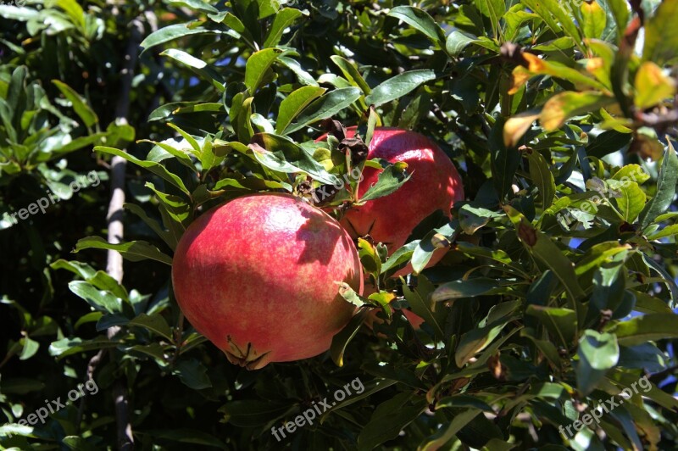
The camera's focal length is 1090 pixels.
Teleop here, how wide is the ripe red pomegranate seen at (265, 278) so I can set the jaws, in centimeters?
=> 9.3
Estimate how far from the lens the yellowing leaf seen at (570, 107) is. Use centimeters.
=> 47.0
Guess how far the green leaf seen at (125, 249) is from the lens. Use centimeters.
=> 61.5
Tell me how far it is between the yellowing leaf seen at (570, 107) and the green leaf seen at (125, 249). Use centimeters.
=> 27.1
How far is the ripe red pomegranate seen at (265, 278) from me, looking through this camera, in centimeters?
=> 52.1
